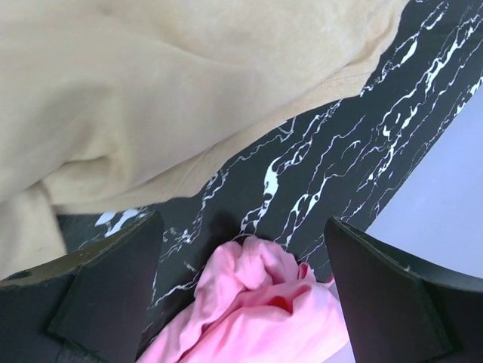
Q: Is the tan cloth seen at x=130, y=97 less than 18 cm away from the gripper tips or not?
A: yes
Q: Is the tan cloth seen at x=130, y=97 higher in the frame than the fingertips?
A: yes
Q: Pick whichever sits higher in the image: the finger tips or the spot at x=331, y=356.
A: the finger tips
